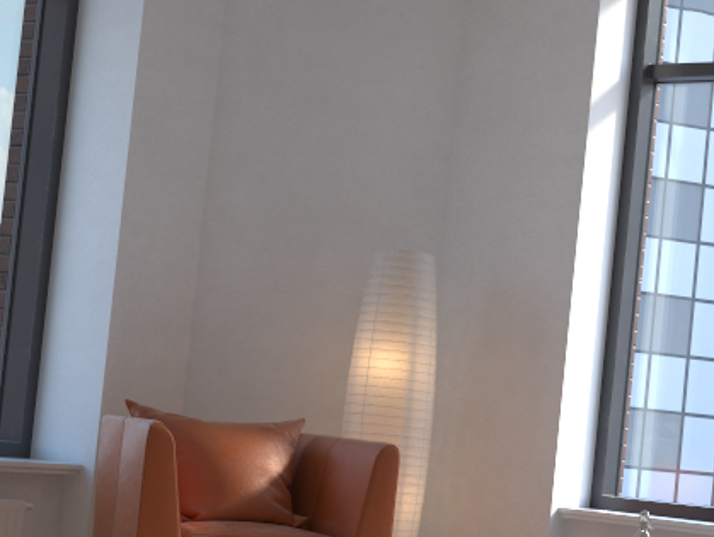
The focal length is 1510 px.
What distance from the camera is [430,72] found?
652 centimetres

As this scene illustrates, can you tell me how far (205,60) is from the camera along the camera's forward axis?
20.7 feet

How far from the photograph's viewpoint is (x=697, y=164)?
6328 mm

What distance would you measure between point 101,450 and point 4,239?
1099mm

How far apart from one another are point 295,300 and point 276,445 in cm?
102

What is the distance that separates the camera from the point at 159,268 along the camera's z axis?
6.10 meters

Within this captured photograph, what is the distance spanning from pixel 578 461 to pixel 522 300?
0.70 meters

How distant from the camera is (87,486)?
19.1 ft

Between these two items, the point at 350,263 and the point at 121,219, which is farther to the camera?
the point at 350,263

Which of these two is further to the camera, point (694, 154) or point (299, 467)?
point (694, 154)

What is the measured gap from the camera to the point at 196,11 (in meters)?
6.26

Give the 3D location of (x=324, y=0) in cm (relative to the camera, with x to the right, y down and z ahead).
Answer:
(-12, -110, 647)

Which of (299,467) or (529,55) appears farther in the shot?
(529,55)

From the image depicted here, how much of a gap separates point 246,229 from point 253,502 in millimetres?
1473

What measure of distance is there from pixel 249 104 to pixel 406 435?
5.08ft

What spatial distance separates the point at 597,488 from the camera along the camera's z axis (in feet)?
20.4

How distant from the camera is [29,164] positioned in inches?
243

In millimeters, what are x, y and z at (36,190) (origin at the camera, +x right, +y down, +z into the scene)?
(-1230, -294, 6133)

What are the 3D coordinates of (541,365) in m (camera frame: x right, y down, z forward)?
(0.74, 0.39, 6.09)

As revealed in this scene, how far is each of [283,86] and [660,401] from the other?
204 centimetres

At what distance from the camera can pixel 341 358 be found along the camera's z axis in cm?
634
